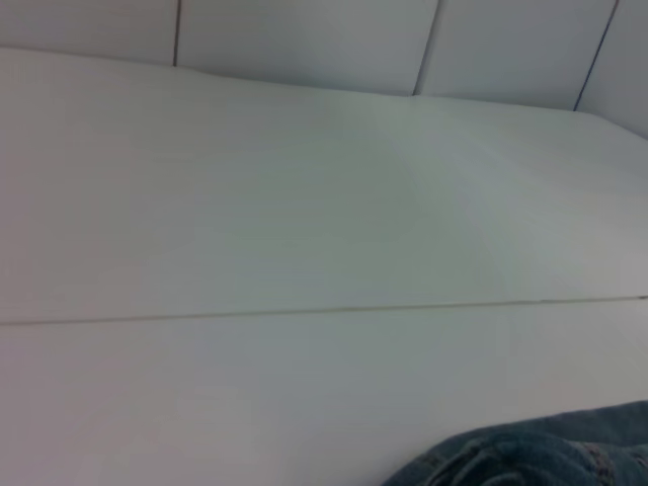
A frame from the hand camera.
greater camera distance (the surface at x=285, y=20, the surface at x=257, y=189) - The surface at x=285, y=20
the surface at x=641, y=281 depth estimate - 0.574 m
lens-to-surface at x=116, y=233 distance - 0.462 m
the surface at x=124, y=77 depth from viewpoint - 0.813 m
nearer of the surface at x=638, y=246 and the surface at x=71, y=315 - The surface at x=71, y=315
